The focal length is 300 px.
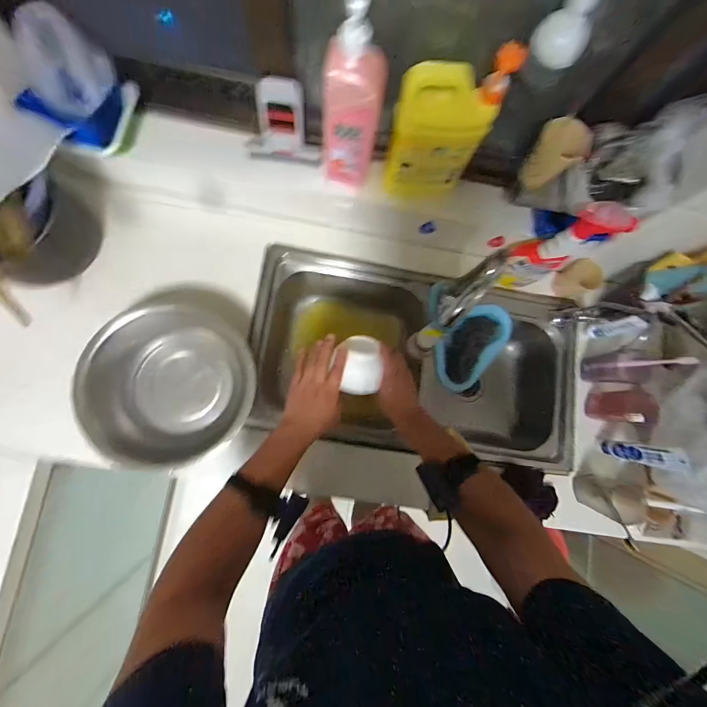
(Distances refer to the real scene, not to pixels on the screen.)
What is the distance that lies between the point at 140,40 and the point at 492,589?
1.036m

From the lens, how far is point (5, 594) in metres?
0.587

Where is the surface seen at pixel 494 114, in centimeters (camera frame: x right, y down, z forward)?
(20.7, -35.0, 44.5)

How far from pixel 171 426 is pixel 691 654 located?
5.227 ft

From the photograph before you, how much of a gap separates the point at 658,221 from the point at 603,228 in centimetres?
35.7

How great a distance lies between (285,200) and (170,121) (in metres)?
0.270

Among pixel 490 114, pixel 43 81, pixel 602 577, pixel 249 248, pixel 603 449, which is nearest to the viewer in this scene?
pixel 490 114

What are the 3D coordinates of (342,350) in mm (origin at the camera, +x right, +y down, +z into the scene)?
(-18, -5, 527)

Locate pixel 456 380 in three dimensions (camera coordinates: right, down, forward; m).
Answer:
(0.242, 0.063, 0.716)

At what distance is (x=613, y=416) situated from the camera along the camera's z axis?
2.331ft

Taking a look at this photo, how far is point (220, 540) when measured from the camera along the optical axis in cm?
39.2

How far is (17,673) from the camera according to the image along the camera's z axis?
67.4 cm

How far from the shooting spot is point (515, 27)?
38.0 centimetres

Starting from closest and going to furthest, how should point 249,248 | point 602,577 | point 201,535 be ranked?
point 201,535, point 249,248, point 602,577

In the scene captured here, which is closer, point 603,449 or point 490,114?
point 490,114

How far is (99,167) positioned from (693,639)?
196.6cm

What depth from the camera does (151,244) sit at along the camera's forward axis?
72.8 cm

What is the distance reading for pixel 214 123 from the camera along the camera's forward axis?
2.190 ft

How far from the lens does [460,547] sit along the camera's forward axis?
17.63 inches

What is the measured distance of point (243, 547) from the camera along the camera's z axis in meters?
0.402

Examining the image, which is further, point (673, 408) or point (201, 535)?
point (673, 408)

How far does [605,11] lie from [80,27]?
0.826 meters
